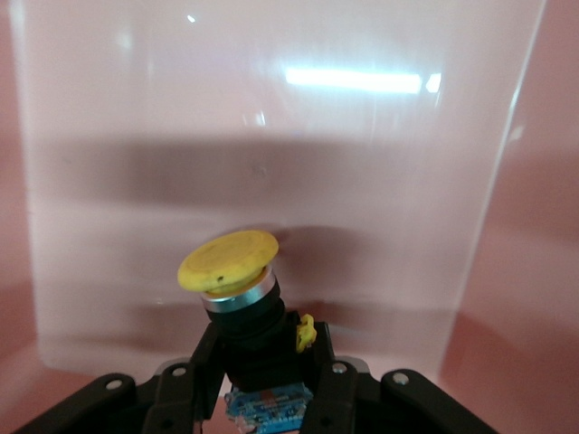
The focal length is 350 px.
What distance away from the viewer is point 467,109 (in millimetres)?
150

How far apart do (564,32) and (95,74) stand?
7.48 inches

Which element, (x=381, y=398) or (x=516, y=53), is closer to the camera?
(x=381, y=398)

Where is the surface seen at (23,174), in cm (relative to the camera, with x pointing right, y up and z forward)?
(-13.1, 2.1, 16.9)

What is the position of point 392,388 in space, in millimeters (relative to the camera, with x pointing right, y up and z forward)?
(31, -52, 106)

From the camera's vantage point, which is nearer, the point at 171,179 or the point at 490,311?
the point at 490,311

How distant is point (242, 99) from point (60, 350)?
174 millimetres

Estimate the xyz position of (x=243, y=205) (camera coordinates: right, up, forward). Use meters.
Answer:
(-0.023, 0.006, 0.169)

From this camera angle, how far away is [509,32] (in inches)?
5.59

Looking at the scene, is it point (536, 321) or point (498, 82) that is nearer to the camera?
point (536, 321)

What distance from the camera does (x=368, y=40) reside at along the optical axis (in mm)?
147

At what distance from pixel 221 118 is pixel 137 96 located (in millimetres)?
40

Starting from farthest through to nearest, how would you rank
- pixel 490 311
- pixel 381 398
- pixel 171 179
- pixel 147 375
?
1. pixel 147 375
2. pixel 171 179
3. pixel 490 311
4. pixel 381 398

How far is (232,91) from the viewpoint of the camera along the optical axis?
0.16 m

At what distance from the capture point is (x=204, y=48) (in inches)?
5.99

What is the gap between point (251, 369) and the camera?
13.2 centimetres

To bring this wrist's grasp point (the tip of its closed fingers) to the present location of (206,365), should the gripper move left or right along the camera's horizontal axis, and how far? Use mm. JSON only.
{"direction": "left", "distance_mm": 20}

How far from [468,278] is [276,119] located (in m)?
0.12

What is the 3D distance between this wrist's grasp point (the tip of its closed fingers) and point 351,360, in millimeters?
45

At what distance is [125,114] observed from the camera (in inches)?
6.37

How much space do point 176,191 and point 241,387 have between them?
0.306 ft

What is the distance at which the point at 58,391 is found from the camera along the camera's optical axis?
189mm

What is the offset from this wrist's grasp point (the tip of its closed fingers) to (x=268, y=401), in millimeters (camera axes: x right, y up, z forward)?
(2, -11, -30)

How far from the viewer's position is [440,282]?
0.561ft

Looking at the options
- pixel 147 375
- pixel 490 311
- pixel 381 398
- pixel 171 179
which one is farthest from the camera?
pixel 147 375

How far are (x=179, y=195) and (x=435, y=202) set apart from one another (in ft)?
0.40

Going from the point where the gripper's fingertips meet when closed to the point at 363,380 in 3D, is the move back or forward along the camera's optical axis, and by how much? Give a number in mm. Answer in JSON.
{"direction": "back", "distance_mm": 45}
